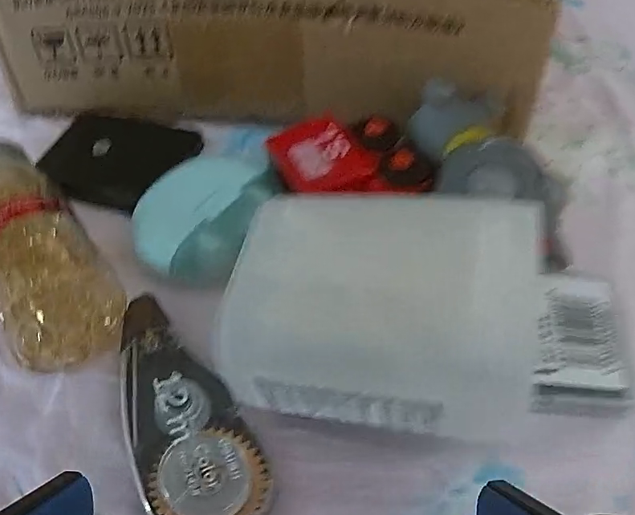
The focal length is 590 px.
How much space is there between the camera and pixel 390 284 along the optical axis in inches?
6.02

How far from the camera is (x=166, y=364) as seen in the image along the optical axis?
0.589ft

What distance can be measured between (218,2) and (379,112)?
0.081 m

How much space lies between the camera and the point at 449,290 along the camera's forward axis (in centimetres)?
14.9

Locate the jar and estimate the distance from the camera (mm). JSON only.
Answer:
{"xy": [34, 267], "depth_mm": 169}

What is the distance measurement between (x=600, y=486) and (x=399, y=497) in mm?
67

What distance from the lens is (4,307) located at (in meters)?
0.162

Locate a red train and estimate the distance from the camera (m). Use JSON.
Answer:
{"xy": [339, 155], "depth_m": 0.216}

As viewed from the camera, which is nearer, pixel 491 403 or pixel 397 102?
pixel 491 403

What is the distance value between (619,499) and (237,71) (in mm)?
218

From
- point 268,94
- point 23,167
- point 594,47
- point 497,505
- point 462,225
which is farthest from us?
point 594,47

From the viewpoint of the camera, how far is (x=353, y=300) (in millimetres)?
153

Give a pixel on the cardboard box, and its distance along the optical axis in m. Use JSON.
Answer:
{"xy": [275, 10], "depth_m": 0.220}

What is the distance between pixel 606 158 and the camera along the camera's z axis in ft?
0.871

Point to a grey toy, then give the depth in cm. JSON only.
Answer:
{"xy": [448, 115], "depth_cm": 21.7}

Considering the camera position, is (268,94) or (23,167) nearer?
(23,167)

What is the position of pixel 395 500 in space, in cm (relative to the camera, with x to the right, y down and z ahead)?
(2.3, 7.0, 16.3)

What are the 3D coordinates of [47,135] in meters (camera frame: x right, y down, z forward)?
(-0.130, -0.064, 0.269)

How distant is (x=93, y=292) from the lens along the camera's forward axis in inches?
7.00

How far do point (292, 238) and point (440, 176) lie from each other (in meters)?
0.070

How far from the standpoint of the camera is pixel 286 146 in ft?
0.723
